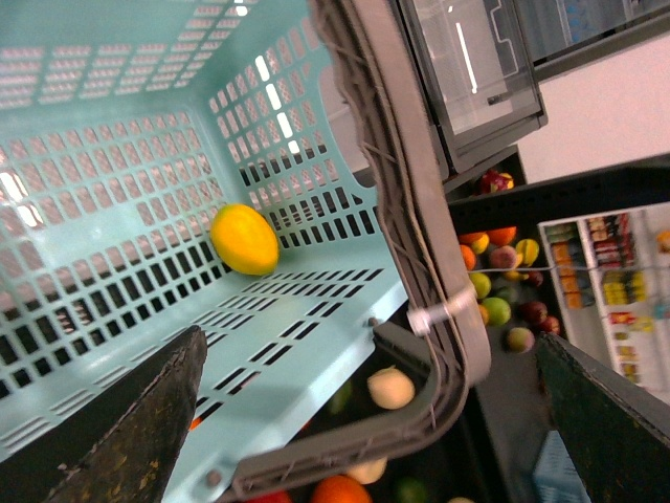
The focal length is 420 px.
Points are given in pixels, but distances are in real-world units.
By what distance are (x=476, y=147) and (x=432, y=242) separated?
916mm

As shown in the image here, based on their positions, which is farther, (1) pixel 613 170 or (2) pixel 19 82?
(1) pixel 613 170

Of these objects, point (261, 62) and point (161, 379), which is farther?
point (261, 62)

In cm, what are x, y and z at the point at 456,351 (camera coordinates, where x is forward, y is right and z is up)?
(15.9, 4.7, -3.6)

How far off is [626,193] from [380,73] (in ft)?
2.037

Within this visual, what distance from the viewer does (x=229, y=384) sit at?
0.251 meters

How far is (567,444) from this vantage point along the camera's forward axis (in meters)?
0.090

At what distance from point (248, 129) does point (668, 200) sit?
0.584m

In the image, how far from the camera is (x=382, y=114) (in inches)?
5.47

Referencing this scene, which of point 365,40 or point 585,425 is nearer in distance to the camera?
point 585,425

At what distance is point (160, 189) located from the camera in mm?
384

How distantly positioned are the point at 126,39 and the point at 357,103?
231mm

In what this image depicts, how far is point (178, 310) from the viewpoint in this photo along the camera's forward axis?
0.380m

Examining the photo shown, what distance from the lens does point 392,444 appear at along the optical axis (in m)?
0.170

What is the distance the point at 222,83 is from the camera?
0.399m

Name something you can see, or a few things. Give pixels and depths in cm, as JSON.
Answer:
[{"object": "pale teal basket", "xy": [126, 157], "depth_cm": 36.7}, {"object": "lemon", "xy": [246, 239], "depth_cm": 39.1}]

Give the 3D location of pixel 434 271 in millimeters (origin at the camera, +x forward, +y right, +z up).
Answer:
(149, 36, -5)

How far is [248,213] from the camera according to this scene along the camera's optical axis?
0.399 meters
